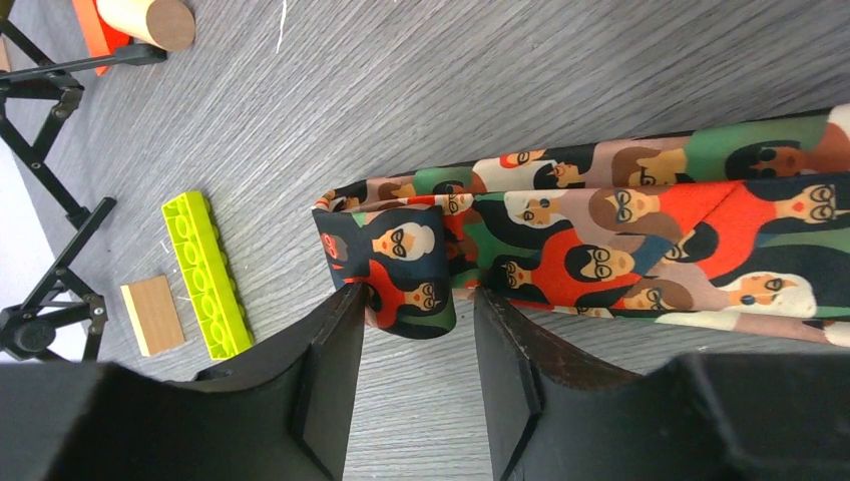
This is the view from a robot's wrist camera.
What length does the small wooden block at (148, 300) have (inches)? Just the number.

1.9

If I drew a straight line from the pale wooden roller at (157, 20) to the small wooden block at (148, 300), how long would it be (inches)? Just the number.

7.1

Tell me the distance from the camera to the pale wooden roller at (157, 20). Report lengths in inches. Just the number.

8.0

